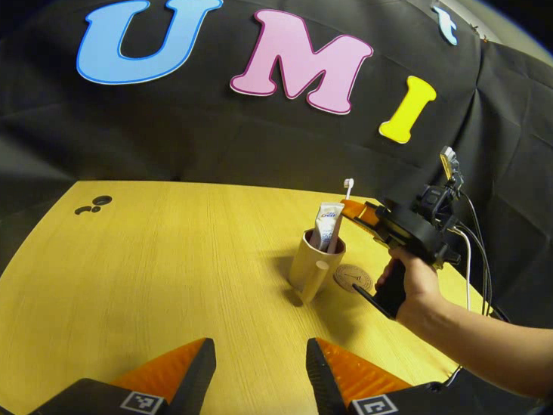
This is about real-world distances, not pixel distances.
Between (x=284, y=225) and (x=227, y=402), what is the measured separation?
464 millimetres

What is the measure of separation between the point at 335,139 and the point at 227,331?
2.101 ft

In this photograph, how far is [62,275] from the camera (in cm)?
27.7

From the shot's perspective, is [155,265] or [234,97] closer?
[155,265]

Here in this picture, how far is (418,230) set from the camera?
26.0 centimetres

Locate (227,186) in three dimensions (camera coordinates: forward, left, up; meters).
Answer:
(0.723, 0.147, 0.075)

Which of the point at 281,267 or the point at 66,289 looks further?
the point at 281,267

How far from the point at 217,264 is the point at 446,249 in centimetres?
37.5

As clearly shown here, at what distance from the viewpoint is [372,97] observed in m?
0.630

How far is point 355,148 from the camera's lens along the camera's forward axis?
0.733m

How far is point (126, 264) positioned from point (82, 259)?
0.094m

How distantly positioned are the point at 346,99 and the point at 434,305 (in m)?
0.623

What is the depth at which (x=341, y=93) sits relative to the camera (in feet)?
1.970

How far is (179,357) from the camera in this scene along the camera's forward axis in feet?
0.339

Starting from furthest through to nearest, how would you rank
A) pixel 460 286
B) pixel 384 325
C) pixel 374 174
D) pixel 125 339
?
1. pixel 374 174
2. pixel 460 286
3. pixel 384 325
4. pixel 125 339

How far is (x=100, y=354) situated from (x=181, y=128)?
572 mm

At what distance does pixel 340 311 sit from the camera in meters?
0.379

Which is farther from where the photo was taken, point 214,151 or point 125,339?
point 214,151

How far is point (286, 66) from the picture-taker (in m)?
0.520

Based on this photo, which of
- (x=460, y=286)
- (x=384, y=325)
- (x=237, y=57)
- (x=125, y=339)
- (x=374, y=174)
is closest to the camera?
(x=125, y=339)

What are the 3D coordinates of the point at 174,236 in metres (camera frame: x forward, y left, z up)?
(0.460, 0.208, -0.063)

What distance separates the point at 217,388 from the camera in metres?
0.207

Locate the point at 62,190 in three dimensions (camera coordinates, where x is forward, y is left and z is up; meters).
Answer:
(0.487, 0.603, 0.081)
